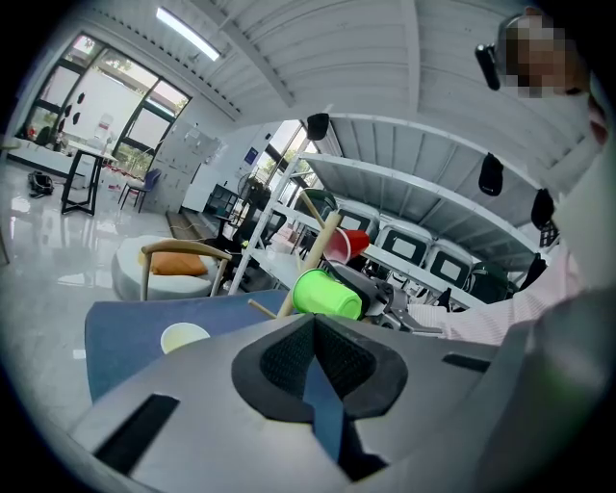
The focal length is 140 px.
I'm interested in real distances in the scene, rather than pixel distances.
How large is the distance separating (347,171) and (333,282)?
3.010 ft

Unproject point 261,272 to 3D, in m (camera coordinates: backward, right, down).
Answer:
(-1.679, -0.605, 0.345)

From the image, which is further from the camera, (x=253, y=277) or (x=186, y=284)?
(x=253, y=277)

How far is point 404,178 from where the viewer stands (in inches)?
25.15

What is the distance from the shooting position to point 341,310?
157 mm

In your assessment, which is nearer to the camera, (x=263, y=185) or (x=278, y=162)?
(x=263, y=185)

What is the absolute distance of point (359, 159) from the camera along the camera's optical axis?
1320 millimetres

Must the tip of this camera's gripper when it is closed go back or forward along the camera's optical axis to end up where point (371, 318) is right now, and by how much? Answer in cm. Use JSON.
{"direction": "forward", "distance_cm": 8.5}

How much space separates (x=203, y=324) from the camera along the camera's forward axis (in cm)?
25.8

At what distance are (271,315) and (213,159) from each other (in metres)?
3.864

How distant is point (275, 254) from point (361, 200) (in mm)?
911

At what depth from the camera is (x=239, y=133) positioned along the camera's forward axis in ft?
9.628

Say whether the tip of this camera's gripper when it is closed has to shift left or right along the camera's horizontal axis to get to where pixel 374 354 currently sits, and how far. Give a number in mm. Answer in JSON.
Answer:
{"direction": "right", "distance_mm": 23}

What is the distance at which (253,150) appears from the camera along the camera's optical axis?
3.543m

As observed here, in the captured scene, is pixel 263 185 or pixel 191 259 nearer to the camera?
pixel 191 259

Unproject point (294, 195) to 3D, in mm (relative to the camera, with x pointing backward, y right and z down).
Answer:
(-5671, -708, -1959)

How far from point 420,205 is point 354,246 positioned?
34.84 inches

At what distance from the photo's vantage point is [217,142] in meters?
2.460

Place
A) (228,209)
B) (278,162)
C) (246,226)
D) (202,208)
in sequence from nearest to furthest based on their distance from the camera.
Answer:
(246,226), (202,208), (228,209), (278,162)

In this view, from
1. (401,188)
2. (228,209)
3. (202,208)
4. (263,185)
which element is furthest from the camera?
(263,185)

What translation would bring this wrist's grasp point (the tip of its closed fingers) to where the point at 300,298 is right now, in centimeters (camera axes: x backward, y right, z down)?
(-7.4, -2.2, 1.7)

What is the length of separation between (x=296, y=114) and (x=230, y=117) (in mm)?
2010

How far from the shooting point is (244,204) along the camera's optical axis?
3740mm

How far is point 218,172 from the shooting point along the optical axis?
2792mm

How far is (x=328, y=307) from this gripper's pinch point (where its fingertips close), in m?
0.056

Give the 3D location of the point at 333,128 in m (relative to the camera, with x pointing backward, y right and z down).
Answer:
(-1.055, 0.189, -1.004)

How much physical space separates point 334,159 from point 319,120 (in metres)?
0.347
